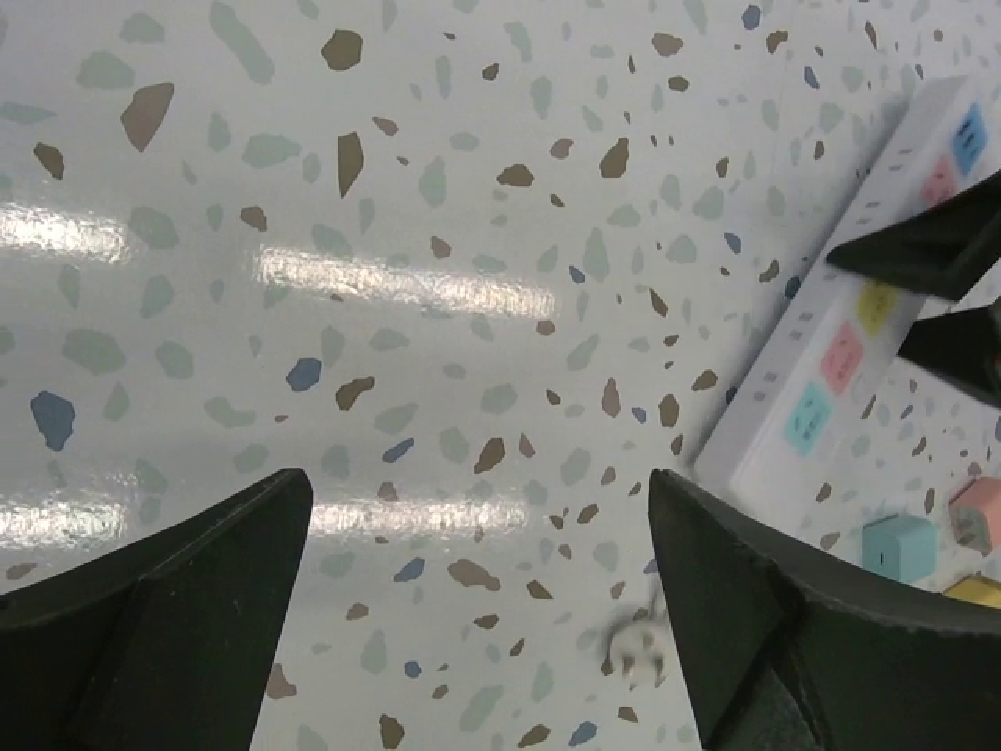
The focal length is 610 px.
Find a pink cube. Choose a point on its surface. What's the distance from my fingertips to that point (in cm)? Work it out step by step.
Where the fingertips would meet: pixel (476, 481), depth ≈ 14.8 cm
Pink cube: pixel (975, 512), depth ≈ 46.0 cm
Ahead = object depth − fingertip depth = 46.0 − 14.8 = 31.2 cm
Right of the fingertips ≈ 36.3 cm
Down from the fingertips ≈ 7.6 cm
Total distance = √(ahead² + right² + down²) = √(31.2² + 36.3² + 7.6²) = 48.5 cm
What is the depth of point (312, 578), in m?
0.264
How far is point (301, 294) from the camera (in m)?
0.252
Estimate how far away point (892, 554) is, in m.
0.414
